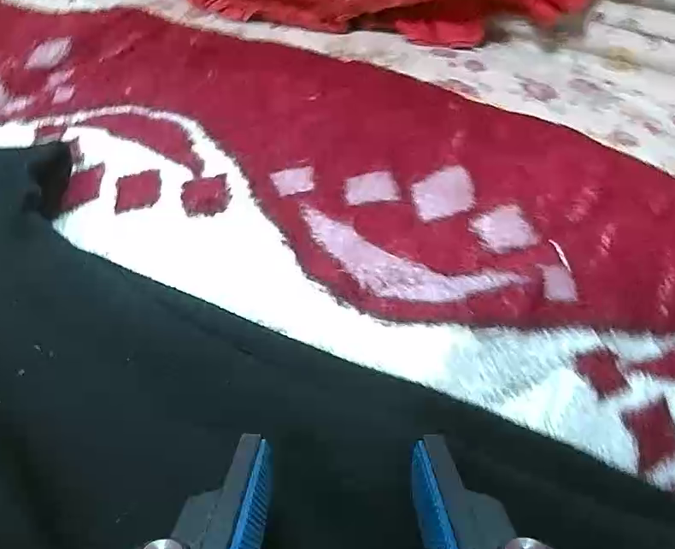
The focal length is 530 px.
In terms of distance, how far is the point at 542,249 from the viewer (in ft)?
0.578

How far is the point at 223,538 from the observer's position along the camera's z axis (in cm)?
7.9

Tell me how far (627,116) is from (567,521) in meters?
0.264

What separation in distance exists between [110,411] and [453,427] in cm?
9.7

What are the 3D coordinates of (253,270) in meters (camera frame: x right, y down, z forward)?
(-0.029, -0.001, 0.183)

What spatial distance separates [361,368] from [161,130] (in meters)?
0.151

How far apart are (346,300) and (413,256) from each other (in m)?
0.028

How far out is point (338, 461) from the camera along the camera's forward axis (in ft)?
0.432

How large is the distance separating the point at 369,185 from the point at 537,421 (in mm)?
109

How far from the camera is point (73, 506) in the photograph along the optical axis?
124 mm

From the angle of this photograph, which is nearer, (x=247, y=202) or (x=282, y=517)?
(x=282, y=517)

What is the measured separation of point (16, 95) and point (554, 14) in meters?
0.347

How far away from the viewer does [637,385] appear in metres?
0.148

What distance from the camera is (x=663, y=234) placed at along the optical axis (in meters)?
0.183

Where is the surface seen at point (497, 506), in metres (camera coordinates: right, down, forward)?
(0.030, 0.043, 0.089)

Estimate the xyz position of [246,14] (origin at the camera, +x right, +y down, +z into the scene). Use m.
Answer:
(-0.066, -0.193, 0.351)

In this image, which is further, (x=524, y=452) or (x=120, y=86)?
(x=120, y=86)

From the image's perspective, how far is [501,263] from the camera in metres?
0.174

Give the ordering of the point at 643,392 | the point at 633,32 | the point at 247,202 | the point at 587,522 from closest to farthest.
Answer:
the point at 587,522, the point at 643,392, the point at 247,202, the point at 633,32

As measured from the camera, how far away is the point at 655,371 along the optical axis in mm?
150

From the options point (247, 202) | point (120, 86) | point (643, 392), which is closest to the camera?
point (643, 392)

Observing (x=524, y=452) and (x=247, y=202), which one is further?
(x=247, y=202)

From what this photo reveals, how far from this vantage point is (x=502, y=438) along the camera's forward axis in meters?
0.132
